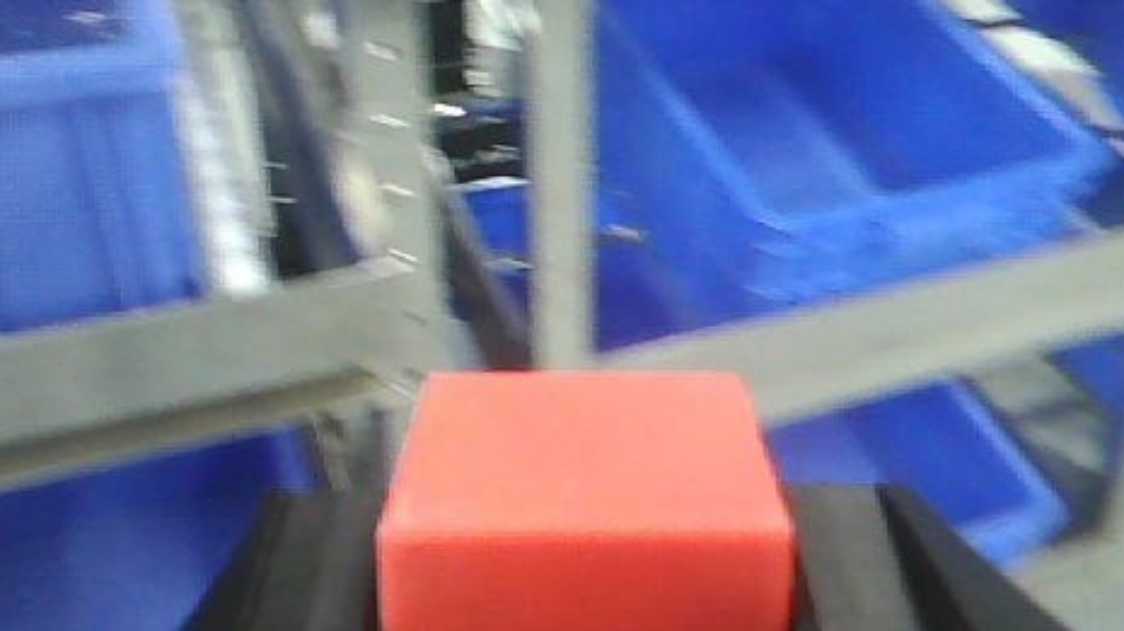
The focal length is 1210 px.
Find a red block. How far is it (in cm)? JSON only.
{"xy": [588, 552], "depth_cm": 9.1}
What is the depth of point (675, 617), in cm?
9.4
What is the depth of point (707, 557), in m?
0.093
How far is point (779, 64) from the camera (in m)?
1.363
